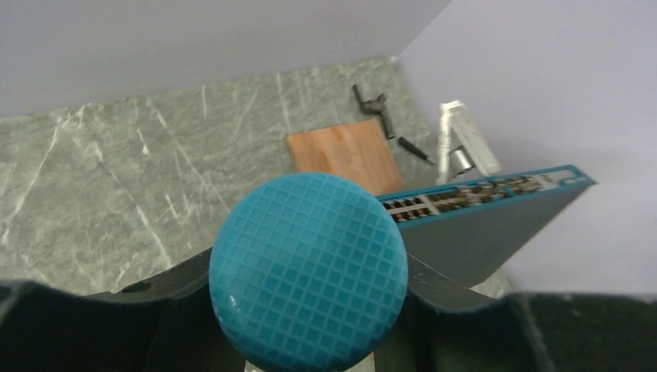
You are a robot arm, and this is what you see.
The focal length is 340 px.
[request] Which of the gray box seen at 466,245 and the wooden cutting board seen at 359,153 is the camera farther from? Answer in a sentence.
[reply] In terms of distance to the camera, between the gray box seen at 466,245 and the wooden cutting board seen at 359,153 the larger belongs to the wooden cutting board.
